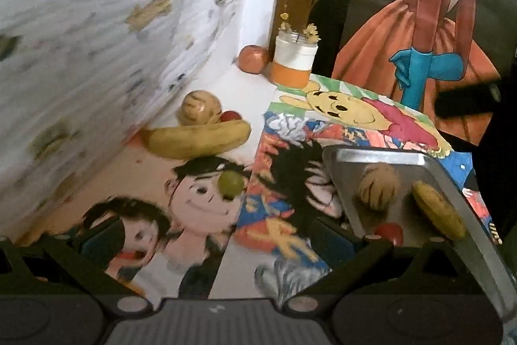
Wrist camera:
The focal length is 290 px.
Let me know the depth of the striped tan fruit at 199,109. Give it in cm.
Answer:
35.1 cm
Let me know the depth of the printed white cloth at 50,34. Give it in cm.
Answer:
14.0 cm
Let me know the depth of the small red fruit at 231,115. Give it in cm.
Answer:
37.0 cm
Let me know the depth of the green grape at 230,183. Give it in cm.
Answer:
27.8 cm
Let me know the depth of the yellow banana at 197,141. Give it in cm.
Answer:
31.3 cm
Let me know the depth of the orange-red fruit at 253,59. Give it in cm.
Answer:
56.4 cm
